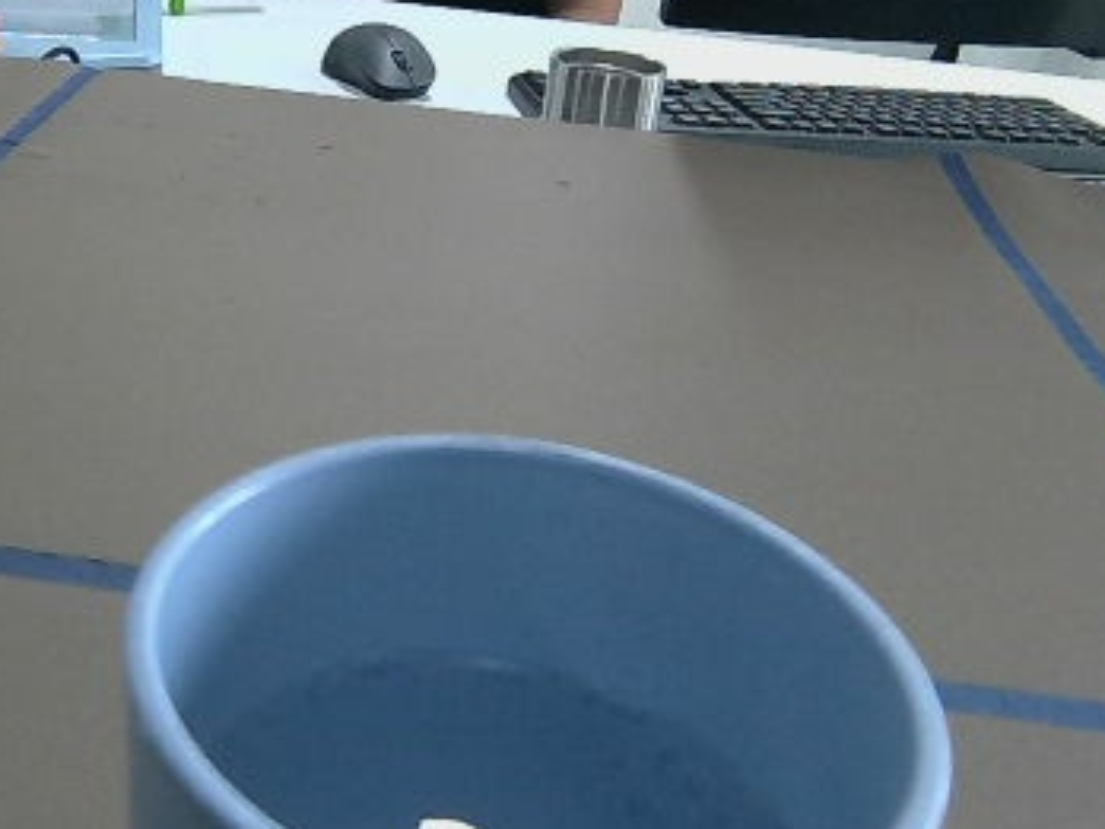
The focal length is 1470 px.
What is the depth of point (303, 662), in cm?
17.7
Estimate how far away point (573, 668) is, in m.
0.181
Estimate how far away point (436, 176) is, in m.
0.600
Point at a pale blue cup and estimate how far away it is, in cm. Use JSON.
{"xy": [538, 646], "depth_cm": 18.2}
